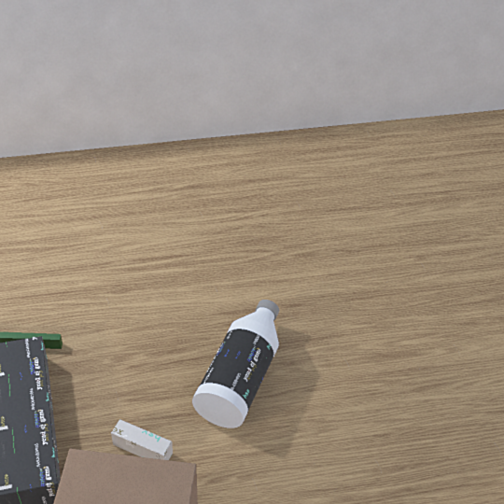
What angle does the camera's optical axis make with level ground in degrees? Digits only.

48

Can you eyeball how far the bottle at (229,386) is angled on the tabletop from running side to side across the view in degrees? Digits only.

68

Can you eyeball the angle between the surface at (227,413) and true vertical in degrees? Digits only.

0

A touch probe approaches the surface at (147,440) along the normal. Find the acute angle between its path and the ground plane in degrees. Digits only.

90

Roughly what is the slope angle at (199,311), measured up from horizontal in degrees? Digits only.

0

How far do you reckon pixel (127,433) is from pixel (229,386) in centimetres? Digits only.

13.5

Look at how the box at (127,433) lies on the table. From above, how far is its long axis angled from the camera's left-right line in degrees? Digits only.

24

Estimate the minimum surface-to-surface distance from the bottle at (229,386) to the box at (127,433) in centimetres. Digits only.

5.8

